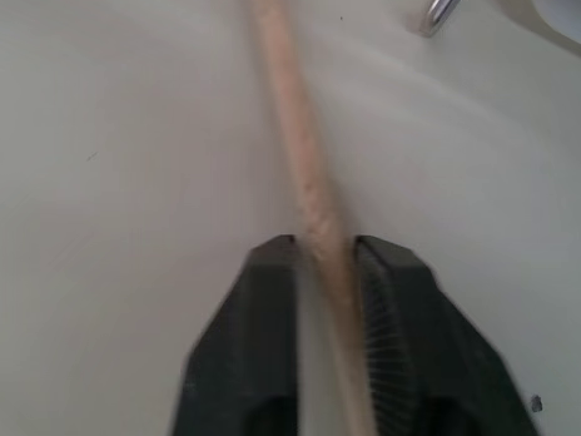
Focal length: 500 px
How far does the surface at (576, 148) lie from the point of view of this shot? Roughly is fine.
4 inches.

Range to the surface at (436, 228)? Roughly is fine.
4 inches.

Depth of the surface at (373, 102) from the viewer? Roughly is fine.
4 inches.

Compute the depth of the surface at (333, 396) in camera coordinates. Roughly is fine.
4 inches.

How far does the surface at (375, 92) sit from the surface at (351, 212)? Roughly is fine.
1 inch.

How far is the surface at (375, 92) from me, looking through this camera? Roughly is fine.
4 inches.

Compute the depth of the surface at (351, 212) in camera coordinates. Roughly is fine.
4 inches.

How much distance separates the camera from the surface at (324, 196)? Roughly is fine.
4 inches.

